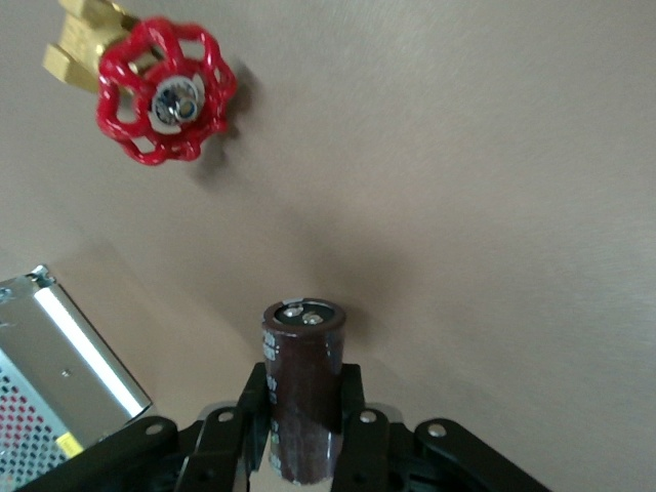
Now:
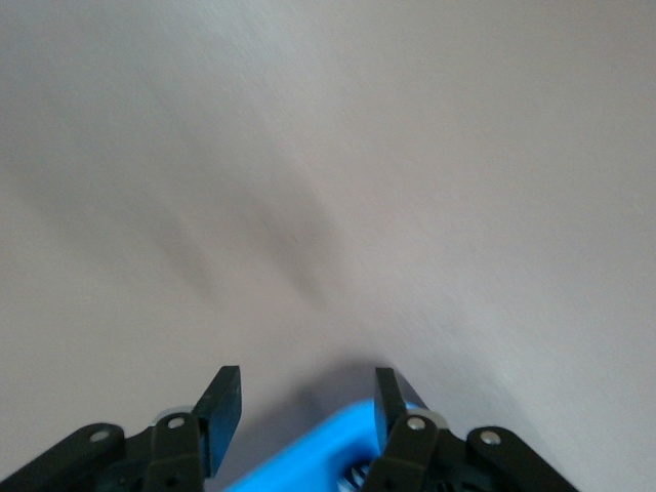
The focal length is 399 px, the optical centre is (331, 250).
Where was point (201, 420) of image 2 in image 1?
on the gripper
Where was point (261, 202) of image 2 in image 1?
out of view
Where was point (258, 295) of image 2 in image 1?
out of view
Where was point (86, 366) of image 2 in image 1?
out of view
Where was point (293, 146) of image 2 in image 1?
out of view
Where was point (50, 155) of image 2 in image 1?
[554, 365]
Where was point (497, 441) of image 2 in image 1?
on the gripper
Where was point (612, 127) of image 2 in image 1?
out of view
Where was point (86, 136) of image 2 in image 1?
[612, 339]
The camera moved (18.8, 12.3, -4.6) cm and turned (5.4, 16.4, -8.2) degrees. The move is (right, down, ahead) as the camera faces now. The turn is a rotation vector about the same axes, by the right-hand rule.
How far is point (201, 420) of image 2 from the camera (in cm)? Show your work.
In image 1: it moves with the camera, so can't triangulate
Depth ≈ 12.0 cm
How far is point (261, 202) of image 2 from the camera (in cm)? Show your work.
In image 1: out of view, so can't triangulate
Depth ≈ 22.1 cm
